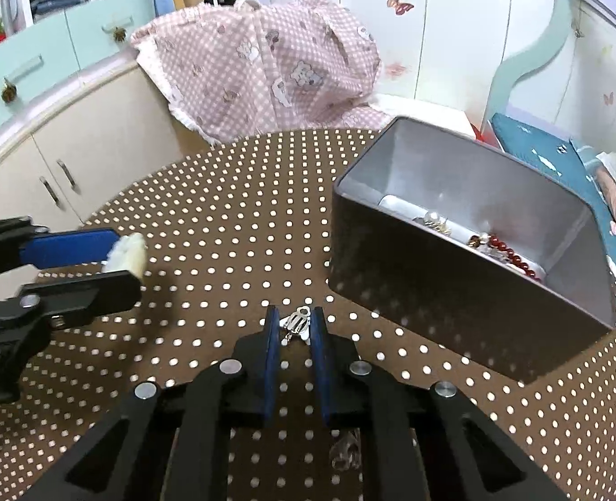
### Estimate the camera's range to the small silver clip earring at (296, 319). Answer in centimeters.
The depth is 14.1 centimeters.

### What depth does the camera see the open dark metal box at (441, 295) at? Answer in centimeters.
About 10.6 centimeters.

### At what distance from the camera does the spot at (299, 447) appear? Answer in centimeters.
It's 10.1 centimeters away.

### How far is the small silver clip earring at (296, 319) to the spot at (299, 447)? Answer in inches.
Roughly 2.6 inches in a straight line.

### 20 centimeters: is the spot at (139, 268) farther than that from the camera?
no

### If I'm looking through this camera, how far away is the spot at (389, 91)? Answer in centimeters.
The spot at (389, 91) sits about 118.6 centimeters away.

